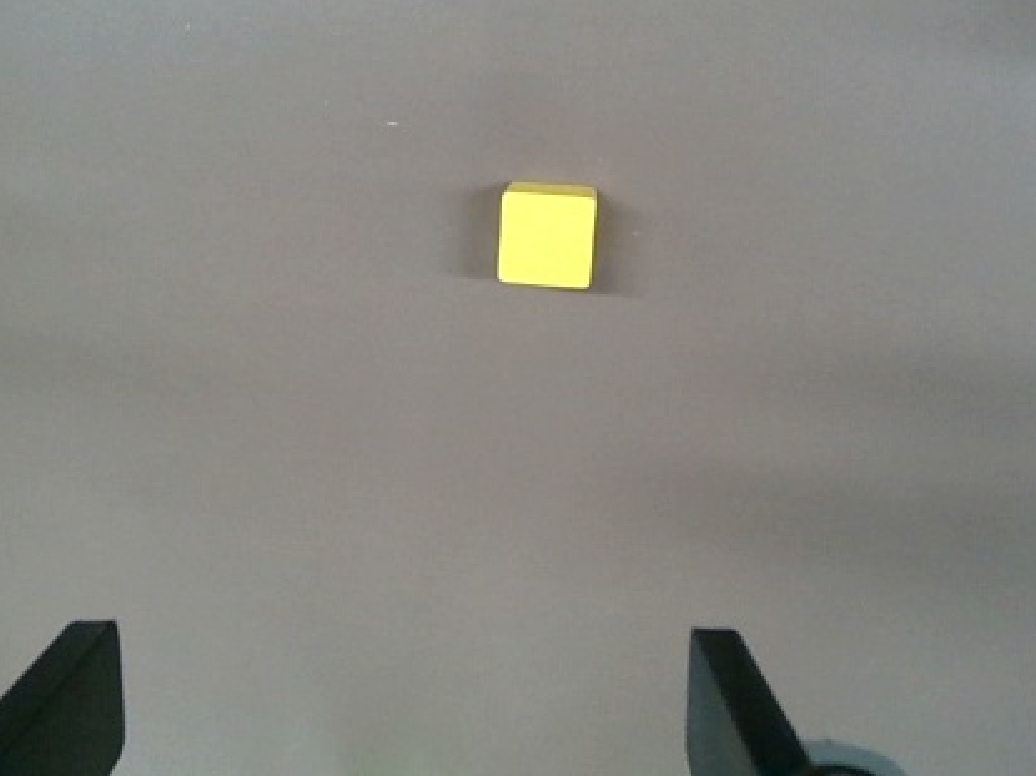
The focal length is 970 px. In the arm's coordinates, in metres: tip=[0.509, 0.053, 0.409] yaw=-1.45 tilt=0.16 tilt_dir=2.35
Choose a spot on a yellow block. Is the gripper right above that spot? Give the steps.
Yellow block: pixel (547, 220)
Going straight down, the gripper lands at: (538, 264)
Gap right in the picture ≈ 0.005 m
Gap up in the picture ≈ 0.024 m
Picture right, in the arm's axes = (cos(yaw), sin(yaw)) = (cos(-1.45), sin(-1.45)) = (0.121, -0.993)
Picture up, in the arm's axes = (-sin(yaw), cos(yaw)) = (0.993, 0.121)
Move = gap right · picture right + gap up · picture up = 0.005 · (0.121, -0.993) + 0.024 · (0.993, 0.121) = (0.024, -0.002) m
Target = tip + move = (0.509, 0.053) + (0.024, -0.002) = (0.533, 0.051) m
Distance to move = √(0.024² + (-0.002)²) = 0.024 m
Lined up (within 0.02 m)? 0.024 ≥ 0.02, so no
